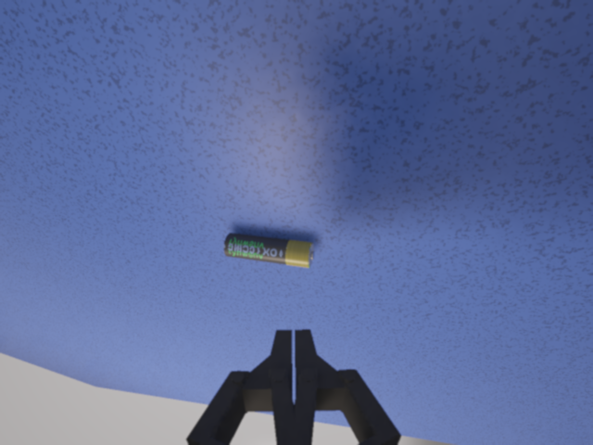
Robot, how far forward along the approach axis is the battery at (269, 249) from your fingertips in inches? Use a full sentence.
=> The approach depth from the fingertips to the battery at (269, 249) is about 1.8 in.
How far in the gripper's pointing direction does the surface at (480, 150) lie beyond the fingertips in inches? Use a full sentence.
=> The along-axis distance from the fingertips to the surface at (480, 150) works out to 0.6 in.
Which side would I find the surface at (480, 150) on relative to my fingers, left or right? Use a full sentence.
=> Compared with the jaws, the surface at (480, 150) is off to the right.
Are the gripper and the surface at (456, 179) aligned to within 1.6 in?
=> No.
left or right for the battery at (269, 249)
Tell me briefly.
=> The battery at (269, 249) is positioned to the gripper's left.
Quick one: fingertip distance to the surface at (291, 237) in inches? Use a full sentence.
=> The gap from the gripper tips to the surface at (291, 237) is around 2.2 in.
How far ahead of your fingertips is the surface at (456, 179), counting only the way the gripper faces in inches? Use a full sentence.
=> The approach depth from the fingertips to the surface at (456, 179) is about 0.8 in.
